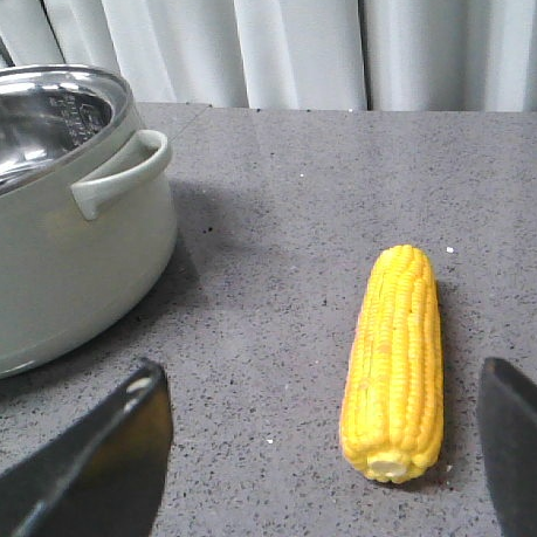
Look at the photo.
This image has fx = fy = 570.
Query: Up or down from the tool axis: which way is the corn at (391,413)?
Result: down
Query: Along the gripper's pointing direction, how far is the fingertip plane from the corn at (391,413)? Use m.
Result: 0.128 meters
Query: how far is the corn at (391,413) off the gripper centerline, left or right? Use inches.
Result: right by 1.3 inches
